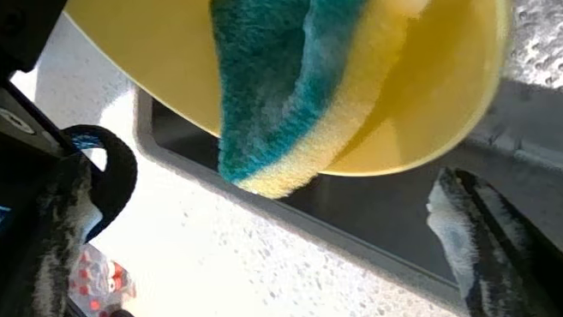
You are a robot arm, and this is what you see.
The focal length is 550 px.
Operator: hey which is further back, pixel (517, 120) or pixel (383, 280)
Robot: pixel (517, 120)
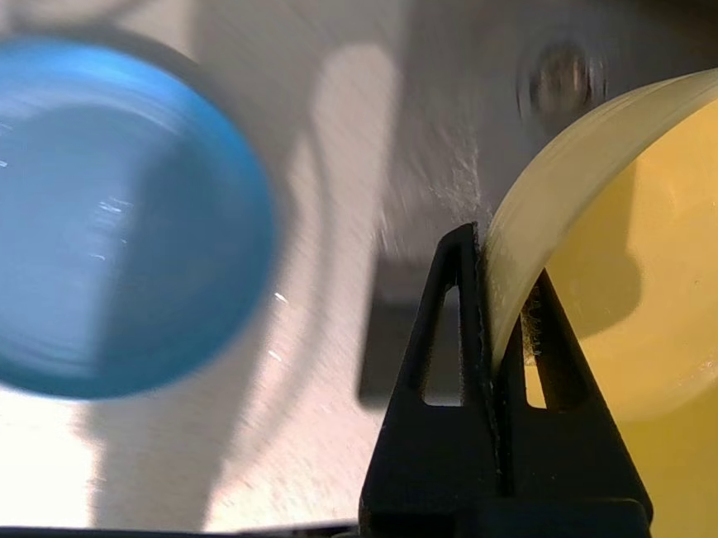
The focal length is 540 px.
Operator: hey which is further back, pixel (210, 454) or pixel (32, 7)
Robot: pixel (210, 454)
